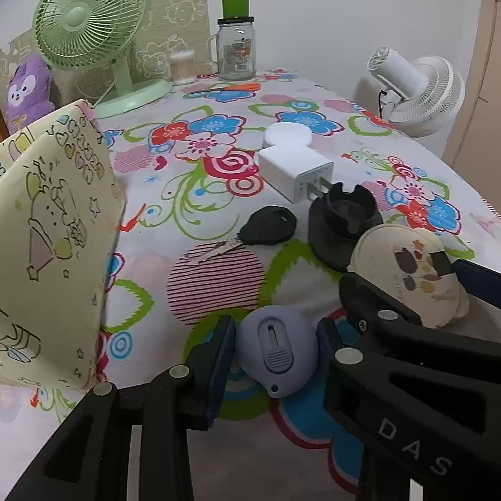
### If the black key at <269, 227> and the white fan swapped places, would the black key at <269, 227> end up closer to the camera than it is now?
no

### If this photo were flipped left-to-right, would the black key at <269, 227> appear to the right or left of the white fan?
right

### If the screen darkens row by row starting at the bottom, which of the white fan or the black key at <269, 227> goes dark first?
the black key

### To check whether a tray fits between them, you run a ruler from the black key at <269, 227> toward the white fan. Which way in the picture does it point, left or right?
right

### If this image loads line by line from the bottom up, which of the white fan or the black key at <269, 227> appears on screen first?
the black key

